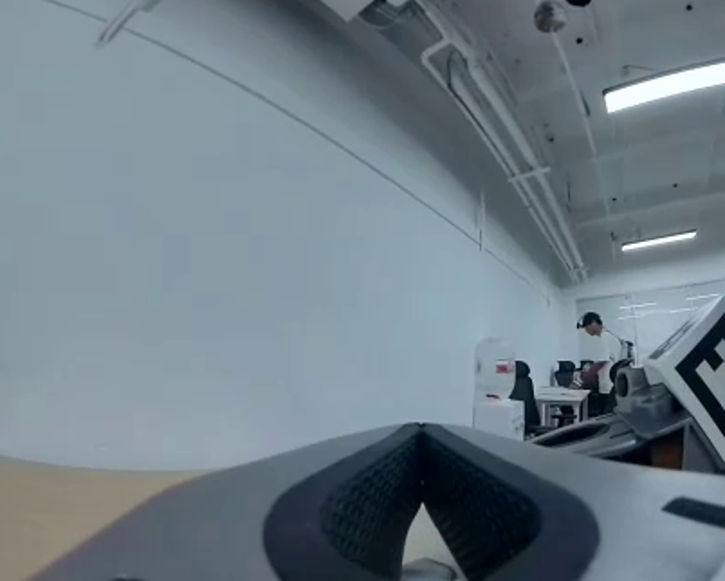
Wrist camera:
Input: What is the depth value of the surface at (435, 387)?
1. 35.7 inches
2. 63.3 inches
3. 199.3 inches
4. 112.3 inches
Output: 2. 63.3 inches
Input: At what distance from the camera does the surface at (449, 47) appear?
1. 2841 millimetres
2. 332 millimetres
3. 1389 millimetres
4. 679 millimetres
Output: 3. 1389 millimetres
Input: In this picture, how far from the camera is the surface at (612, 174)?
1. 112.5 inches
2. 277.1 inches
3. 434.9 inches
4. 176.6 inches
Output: 1. 112.5 inches
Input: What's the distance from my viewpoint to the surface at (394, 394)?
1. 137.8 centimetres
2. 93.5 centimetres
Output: 1. 137.8 centimetres
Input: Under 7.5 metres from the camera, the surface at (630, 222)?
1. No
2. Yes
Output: 2. Yes
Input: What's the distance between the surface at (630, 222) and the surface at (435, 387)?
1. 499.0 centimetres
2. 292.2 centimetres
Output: 1. 499.0 centimetres
